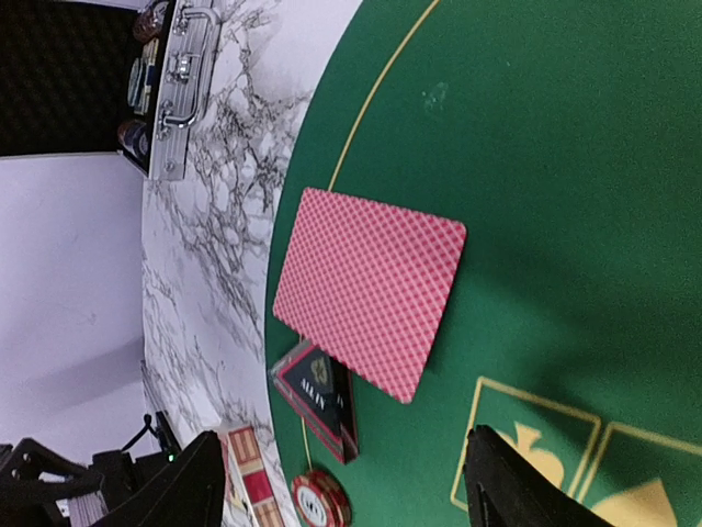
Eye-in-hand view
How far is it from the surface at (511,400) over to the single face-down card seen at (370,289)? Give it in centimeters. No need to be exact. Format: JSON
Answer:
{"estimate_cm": 6}
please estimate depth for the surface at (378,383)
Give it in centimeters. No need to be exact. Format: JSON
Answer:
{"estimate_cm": 13}
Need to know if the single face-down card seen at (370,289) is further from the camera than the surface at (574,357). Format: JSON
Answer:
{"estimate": true}
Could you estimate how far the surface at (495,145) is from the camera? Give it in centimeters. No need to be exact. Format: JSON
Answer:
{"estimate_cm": 10}
